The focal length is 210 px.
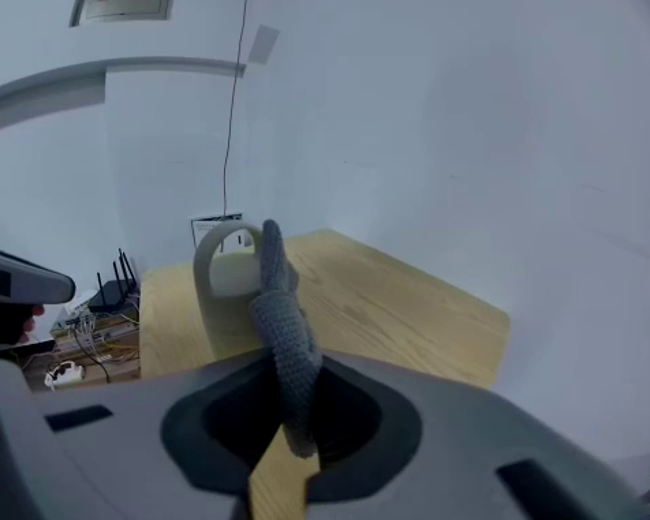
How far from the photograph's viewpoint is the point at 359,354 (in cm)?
29.4

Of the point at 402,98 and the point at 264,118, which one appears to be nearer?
the point at 402,98

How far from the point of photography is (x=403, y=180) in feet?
1.639

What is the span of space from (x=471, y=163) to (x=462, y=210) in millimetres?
104

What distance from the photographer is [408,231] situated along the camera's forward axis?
53.1 cm

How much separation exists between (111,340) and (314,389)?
48.94 inches

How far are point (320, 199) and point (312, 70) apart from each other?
1.623 ft

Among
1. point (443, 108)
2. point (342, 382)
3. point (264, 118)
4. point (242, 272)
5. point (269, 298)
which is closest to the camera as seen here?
point (342, 382)

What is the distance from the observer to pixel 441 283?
1.598 feet

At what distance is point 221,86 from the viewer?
73.4 cm

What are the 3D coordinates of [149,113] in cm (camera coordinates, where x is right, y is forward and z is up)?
(-76.7, 58.8, 65.8)

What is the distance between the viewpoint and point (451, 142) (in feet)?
1.264

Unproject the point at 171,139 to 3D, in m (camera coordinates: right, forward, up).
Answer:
(-0.705, 0.707, 0.564)

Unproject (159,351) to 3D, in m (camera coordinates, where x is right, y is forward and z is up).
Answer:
(-0.239, 0.233, -0.141)

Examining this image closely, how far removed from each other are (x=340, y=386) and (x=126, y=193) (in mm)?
1161

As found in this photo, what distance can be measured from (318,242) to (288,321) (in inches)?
22.16

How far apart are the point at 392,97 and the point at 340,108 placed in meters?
0.188

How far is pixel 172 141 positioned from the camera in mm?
714

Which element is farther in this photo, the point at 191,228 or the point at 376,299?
the point at 191,228

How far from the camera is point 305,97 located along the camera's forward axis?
649 mm

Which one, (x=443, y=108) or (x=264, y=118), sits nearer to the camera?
(x=443, y=108)

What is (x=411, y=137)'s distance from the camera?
44.6 cm

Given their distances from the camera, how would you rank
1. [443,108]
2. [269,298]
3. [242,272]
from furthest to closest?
[443,108], [242,272], [269,298]
